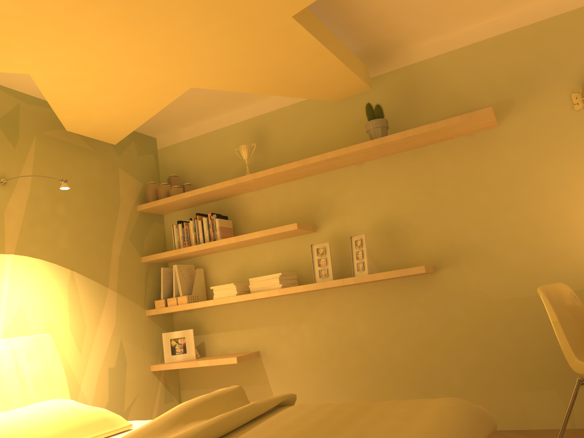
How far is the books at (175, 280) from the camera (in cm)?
380.4
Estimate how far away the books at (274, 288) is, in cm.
345.6
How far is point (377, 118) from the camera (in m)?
3.14
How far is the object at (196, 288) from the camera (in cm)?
377.1
